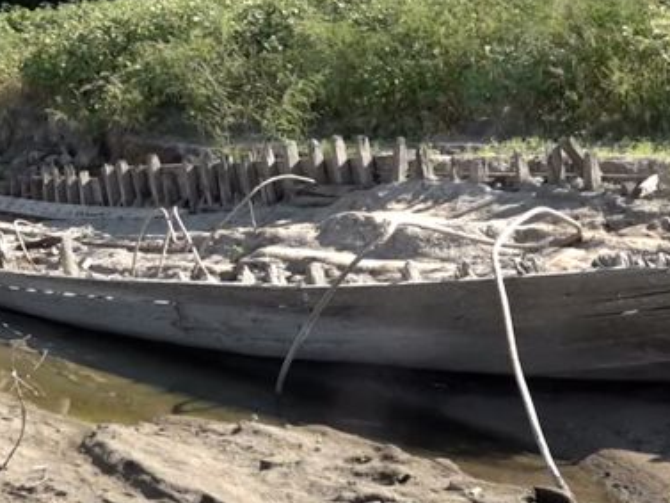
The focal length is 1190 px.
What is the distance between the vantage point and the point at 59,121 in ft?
53.1

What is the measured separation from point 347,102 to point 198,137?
6.36 ft

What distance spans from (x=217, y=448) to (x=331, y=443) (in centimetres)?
57

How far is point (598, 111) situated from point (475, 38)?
183 cm

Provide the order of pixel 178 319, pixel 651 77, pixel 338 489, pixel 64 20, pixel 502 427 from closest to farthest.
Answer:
pixel 338 489 < pixel 502 427 < pixel 178 319 < pixel 651 77 < pixel 64 20

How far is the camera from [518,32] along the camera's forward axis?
12.3 metres

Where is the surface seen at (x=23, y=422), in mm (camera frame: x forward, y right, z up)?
(6073, -1574, -861)

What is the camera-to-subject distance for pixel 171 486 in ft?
17.4

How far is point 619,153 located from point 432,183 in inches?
73.9

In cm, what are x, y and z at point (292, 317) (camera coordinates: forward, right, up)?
(704, -25, -38)

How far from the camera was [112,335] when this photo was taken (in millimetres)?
8644

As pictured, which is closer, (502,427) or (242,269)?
(502,427)

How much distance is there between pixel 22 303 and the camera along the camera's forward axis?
9244 mm

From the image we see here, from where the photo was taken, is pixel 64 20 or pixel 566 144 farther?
pixel 64 20

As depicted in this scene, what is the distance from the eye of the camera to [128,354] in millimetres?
8433

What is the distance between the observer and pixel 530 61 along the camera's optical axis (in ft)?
38.8

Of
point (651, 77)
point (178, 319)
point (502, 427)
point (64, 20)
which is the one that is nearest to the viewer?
point (502, 427)

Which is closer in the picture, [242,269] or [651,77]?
[242,269]

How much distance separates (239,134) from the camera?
13.3 m

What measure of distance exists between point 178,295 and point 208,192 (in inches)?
132

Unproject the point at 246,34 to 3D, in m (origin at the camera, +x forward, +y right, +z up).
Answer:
(14.57, -1.10, 2.67)

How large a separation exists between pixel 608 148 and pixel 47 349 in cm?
506

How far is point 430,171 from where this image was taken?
899 cm
